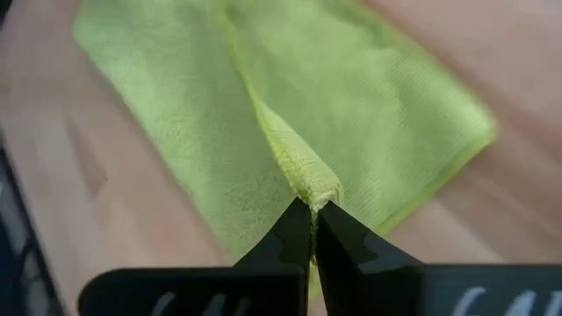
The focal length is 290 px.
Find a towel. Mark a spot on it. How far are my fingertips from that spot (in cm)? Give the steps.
Where the fingertips would meet: at (313, 207), depth ≈ 10.9 cm
Towel: at (291, 102), depth ≈ 17.5 cm
Forward = object depth − fingertip depth = 17.5 − 10.9 = 6.6 cm
Right of the fingertips ≈ -0.7 cm
Down from the fingertips ≈ -5.4 cm
Straight-line distance = √(forward² + right² + down²) = √(6.6² + (-0.7)² + (-5.4)²) = 8.6 cm
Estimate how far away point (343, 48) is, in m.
0.164
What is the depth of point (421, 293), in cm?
3.6
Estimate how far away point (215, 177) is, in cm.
19.8
